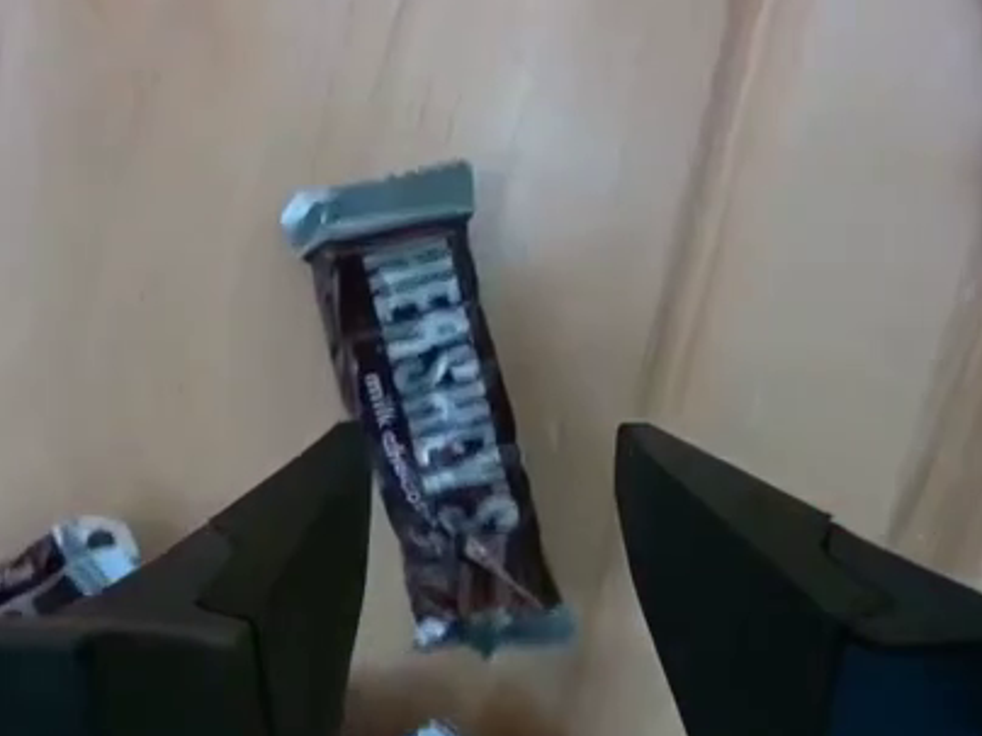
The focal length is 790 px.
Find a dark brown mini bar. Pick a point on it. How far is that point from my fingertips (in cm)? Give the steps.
Where the fingertips would meet: at (498, 456), depth: about 11.0 cm
Dark brown mini bar: at (431, 421), depth: about 13.1 cm
Ahead = object depth - fingertip depth = 13.1 - 11.0 = 2.1 cm
Right of the fingertips: about -0.9 cm
Down from the fingertips: about -0.2 cm
Total distance = sqrt(ahead^2 + right^2 + down^2) = sqrt(2.1^2 + (-0.9)^2 + (-0.2)^2) = 2.3 cm
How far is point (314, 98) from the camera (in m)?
0.133
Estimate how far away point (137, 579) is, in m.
0.064
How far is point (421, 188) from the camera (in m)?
0.131
